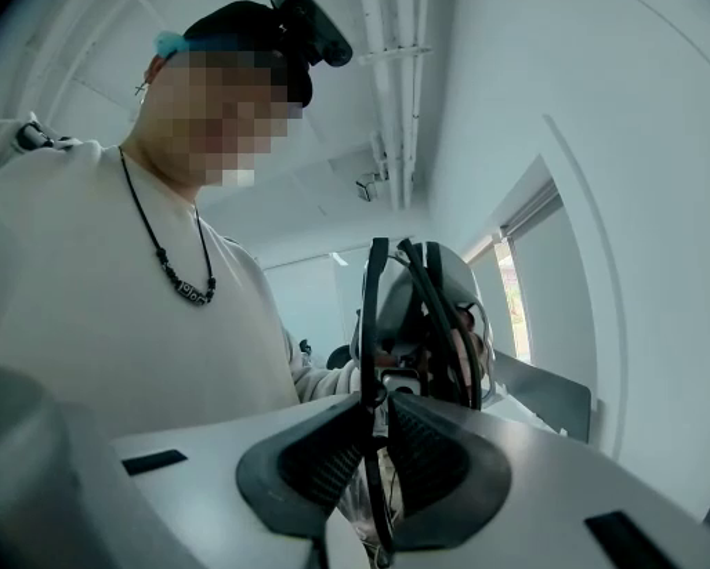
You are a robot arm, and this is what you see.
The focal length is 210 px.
### How much more distant from the viewpoint is point (386, 214) than point (549, 275)?
A. 4.5 m B. 3.1 m C. 1.4 m D. 2.1 m
D

### How much more distant from the viewpoint is point (431, 122) than point (395, 101)?
A. 1.6 m B. 0.3 m C. 0.7 m
B

### How much more distant from the viewpoint is point (214, 218) than point (536, 210)?
A. 0.9 m B. 2.5 m C. 1.4 m
B

### So how far away from us is point (368, 228) in this picture?
A. 0.9 m B. 1.6 m C. 0.5 m D. 2.9 m
D

### Distance from point (536, 210) to point (214, 218)?
A. 11.9 m B. 7.1 m C. 4.2 m
C

